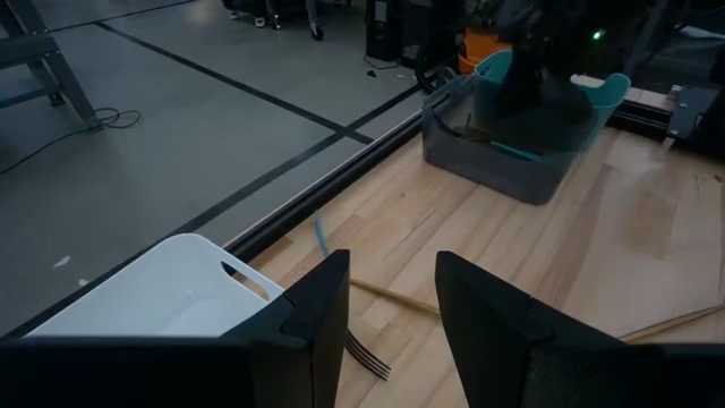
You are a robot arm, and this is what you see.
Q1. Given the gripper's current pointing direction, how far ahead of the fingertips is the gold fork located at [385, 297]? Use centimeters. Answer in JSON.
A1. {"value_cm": 20.4}

